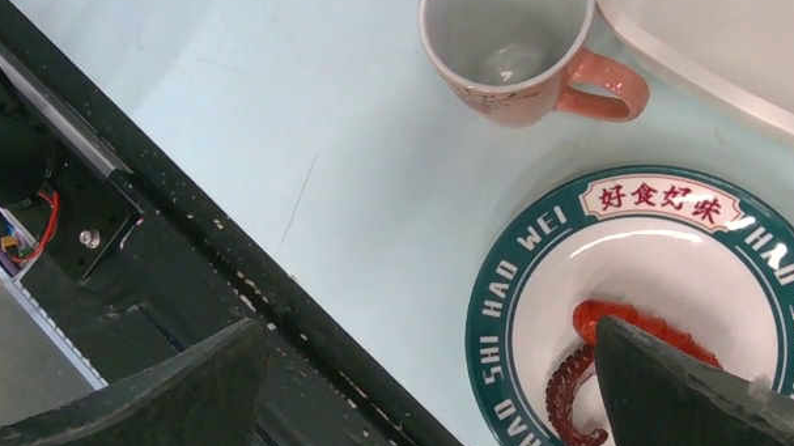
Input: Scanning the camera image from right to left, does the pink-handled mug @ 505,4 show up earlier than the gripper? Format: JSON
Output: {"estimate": "yes"}
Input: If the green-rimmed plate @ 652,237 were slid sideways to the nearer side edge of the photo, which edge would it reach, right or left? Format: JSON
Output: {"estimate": "right"}
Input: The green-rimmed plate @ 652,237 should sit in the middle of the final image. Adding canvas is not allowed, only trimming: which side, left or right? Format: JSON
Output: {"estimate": "left"}
